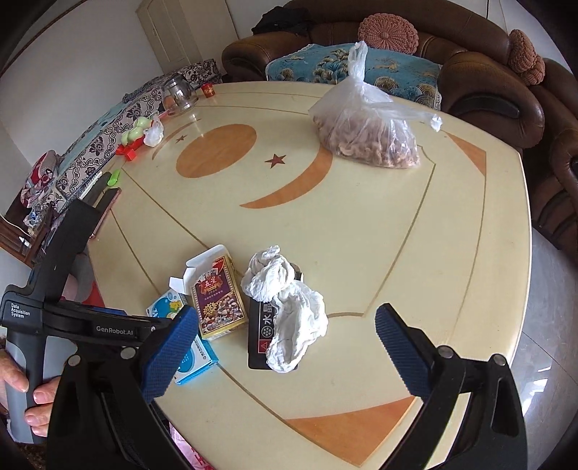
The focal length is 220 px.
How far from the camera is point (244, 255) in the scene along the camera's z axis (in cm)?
28.3

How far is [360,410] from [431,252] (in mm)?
196

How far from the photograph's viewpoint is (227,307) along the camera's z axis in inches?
8.98

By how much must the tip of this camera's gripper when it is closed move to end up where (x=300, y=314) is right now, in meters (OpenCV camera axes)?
(0.011, 0.024, 0.055)

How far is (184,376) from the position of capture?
0.643ft

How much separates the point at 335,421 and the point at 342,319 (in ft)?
0.36

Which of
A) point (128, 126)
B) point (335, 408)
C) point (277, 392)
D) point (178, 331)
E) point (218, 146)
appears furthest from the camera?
point (128, 126)

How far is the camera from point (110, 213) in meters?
0.44

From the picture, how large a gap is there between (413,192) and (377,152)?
3.19 inches

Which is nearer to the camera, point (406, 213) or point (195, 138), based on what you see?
point (406, 213)

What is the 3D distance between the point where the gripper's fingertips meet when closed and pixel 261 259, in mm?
92

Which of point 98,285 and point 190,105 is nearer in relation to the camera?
point 98,285

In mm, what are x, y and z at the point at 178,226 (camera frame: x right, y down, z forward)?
(-180, -29, 342)

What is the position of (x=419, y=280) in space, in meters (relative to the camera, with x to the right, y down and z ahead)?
(0.150, 0.042, 0.216)

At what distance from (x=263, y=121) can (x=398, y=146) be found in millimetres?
325

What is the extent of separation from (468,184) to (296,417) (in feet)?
1.32

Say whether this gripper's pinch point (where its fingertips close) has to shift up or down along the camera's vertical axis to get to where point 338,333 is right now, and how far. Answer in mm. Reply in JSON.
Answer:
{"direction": "down", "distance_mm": 55}

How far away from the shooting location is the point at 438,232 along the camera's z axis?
0.781 ft

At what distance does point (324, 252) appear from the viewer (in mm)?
261

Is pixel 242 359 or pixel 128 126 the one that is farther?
pixel 128 126

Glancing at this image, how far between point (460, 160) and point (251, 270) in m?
0.40

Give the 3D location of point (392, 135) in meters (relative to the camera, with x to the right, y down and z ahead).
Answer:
(0.152, -0.156, 0.264)

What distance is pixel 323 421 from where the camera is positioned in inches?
6.52

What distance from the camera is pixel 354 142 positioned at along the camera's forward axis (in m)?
0.31

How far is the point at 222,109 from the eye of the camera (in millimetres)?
573

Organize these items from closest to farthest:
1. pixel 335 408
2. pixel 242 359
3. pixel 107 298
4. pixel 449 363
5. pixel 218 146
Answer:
1. pixel 449 363
2. pixel 335 408
3. pixel 242 359
4. pixel 107 298
5. pixel 218 146

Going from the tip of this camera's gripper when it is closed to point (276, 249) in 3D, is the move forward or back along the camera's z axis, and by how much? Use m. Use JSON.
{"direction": "forward", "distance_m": 0.090}
